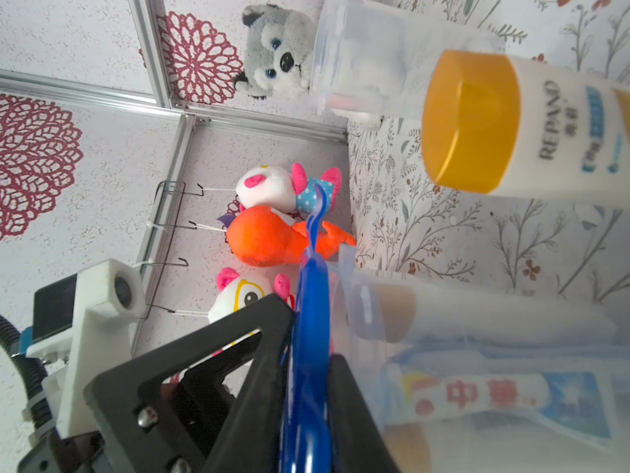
<question>in gripper-cam coordinates, is the floral table cover near (628, 0) an up move or a down move?</question>
<answer>up</answer>
<question>What is the lateral distance, with direction, from the gripper tips to the floral table cover near (628, 0), in centimetres?</question>
<answer>right: 16.3 cm</answer>
<question>Quick check: fingertips to the floral table cover near (628, 0), along the approach axis, how far, in centimetres?</question>
<answer>approximately 12.2 cm</answer>
